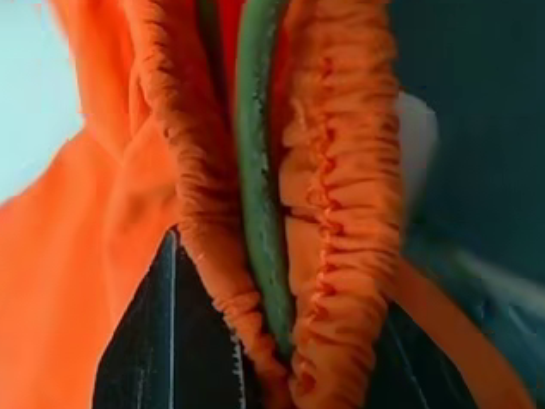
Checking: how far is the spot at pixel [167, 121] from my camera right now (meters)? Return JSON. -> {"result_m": 0.073}
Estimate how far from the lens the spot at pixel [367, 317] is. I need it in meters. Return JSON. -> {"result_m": 0.067}
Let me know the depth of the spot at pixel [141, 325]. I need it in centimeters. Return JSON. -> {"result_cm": 6.9}
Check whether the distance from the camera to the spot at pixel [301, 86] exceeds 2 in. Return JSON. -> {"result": true}
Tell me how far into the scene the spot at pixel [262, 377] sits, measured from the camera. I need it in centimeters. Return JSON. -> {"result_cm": 6.6}
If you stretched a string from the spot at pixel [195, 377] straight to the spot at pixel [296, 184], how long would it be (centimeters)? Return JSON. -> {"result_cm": 2.2}
